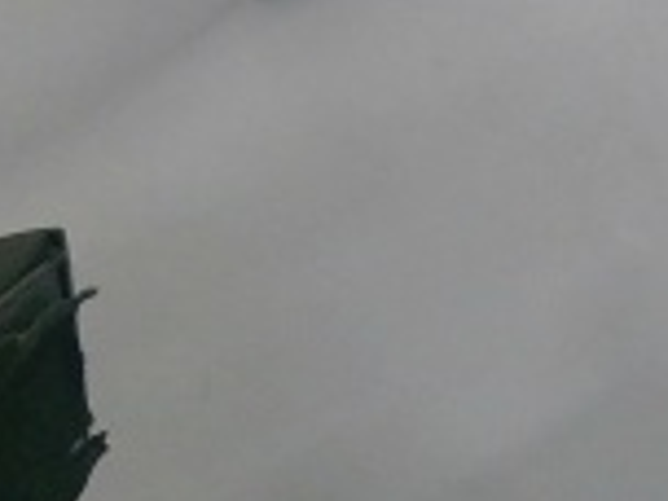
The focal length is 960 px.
The estimated depth of the surface at column 314, row 406 from the camera is 14.2 cm.
The estimated depth of the surface at column 142, row 432 from the camera is 14.0 cm.
The estimated depth of the surface at column 213, row 147 from the camera is 17.2 cm.
The estimated depth of the surface at column 463, row 371 from the camera is 14.6 cm.
The estimated depth of the surface at column 204, row 191 from the camera is 16.6 cm.
The estimated depth of the surface at column 331, row 239 from the camera is 16.0 cm.
